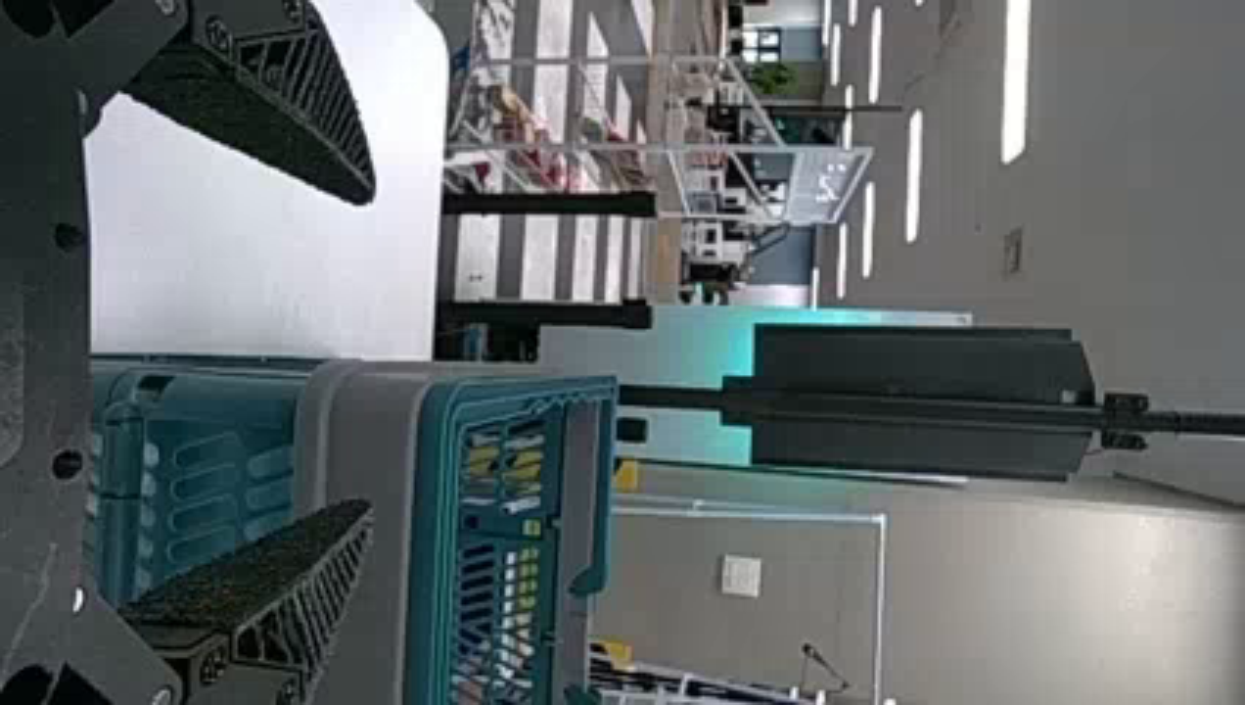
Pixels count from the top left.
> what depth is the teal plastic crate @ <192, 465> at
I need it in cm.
Approximately 26.3 cm
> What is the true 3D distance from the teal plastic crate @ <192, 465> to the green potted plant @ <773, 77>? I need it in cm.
Approximately 605.9 cm
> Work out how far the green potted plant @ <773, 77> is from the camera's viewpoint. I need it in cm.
Approximately 559.4 cm
